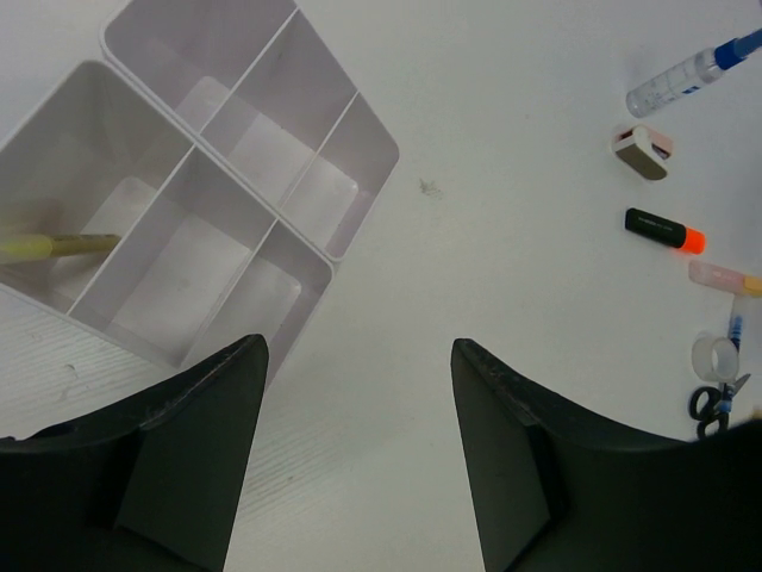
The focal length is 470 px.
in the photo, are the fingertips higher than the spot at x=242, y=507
yes
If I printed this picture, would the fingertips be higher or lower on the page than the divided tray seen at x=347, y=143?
lower
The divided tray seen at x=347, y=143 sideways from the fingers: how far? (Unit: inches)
0.6 in left
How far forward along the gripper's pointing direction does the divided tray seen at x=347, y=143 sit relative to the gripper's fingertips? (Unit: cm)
20.4 cm
